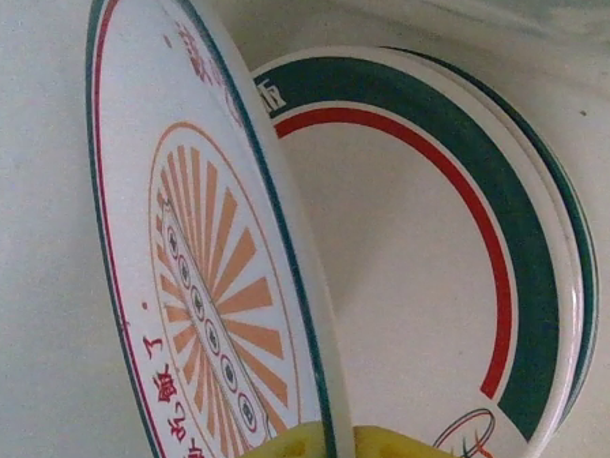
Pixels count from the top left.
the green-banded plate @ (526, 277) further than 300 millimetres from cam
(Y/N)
N
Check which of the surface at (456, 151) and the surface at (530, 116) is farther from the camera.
The surface at (530, 116)
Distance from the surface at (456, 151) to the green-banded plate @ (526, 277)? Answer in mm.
43 millimetres
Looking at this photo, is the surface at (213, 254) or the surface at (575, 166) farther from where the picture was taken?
The surface at (575, 166)
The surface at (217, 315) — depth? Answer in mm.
162 millimetres
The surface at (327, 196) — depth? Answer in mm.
197 millimetres
